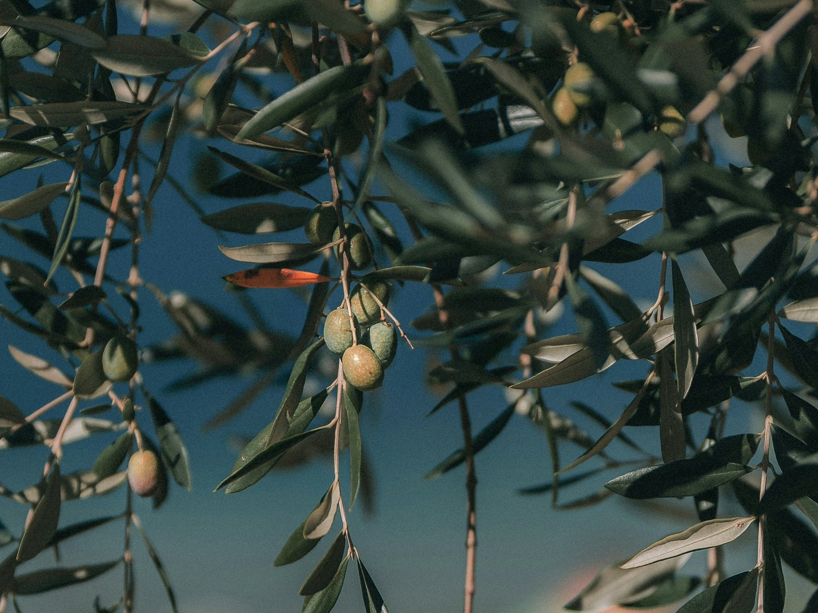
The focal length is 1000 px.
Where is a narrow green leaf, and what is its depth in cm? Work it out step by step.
Pixel: (675, 479)
Endpoints: (604, 487), (750, 469)
Span in pixels = sqrt((750 - 604)^2 + (487 - 469)^2) = 147 px
True span: about 5.4 cm
Distance from the camera = focal length * true span / span in pixels = 1000 * 5.4 / 147 = 36.7 cm
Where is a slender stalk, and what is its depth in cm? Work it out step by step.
Pixel: (466, 444)
Endpoints: (403, 209), (472, 608)
Span in pixels = sqrt((472 - 403)^2 + (608 - 209)^2) = 405 px
True span: about 19.7 cm
Distance from the camera = focal length * true span / span in pixels = 1000 * 19.7 / 405 = 48.6 cm
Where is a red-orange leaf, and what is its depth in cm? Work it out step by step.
Pixel: (275, 277)
Endpoints: (224, 277), (333, 279)
Span in pixels = sqrt((333 - 224)^2 + (279 - 277)^2) = 109 px
True span: about 4.4 cm
Distance from the camera = focal length * true span / span in pixels = 1000 * 4.4 / 109 = 40.4 cm
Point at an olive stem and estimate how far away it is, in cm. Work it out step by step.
Pixel: (389, 314)
Endpoints: (359, 281), (413, 348)
Span in pixels = sqrt((413 - 359)^2 + (348 - 281)^2) = 86 px
True span: about 3.4 cm
Distance from the camera = focal length * true span / span in pixels = 1000 * 3.4 / 86 = 39.5 cm
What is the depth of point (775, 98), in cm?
28.9
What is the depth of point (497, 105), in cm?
42.5
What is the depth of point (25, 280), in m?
0.487
